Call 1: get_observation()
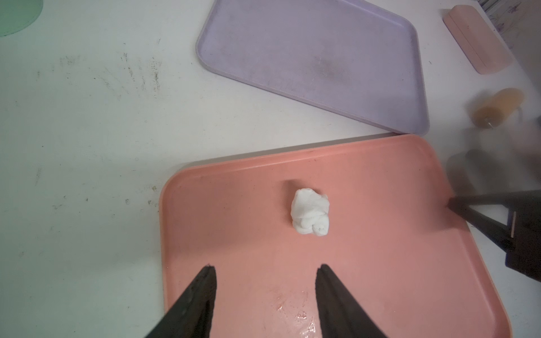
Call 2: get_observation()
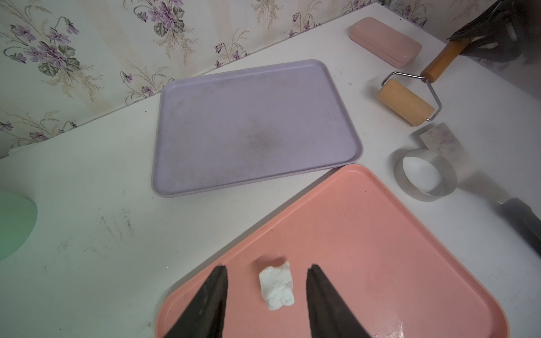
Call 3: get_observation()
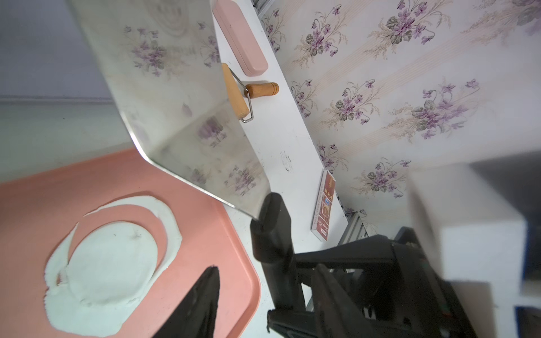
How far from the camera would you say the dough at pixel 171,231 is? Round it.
24 cm
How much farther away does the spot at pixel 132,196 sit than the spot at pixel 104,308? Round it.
4 cm
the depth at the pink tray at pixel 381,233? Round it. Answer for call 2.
29 cm
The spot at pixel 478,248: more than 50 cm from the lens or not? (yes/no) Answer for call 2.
no
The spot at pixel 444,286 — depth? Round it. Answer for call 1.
24 cm
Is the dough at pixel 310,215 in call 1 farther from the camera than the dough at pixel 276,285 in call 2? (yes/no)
no
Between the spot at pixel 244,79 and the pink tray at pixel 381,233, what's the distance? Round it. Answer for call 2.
40 cm
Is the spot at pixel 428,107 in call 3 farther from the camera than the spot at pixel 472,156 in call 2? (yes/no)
yes
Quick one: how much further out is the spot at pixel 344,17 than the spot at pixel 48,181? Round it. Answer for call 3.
33 cm
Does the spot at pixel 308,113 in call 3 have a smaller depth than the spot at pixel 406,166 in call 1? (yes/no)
no
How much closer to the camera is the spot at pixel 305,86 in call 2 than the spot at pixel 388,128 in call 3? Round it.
11 cm
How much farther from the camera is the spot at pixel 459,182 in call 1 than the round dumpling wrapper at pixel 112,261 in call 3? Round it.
10 cm
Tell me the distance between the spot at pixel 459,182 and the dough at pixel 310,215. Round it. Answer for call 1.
28 cm
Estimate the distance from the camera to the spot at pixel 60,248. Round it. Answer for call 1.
18 cm
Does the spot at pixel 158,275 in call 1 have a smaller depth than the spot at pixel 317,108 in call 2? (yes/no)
yes
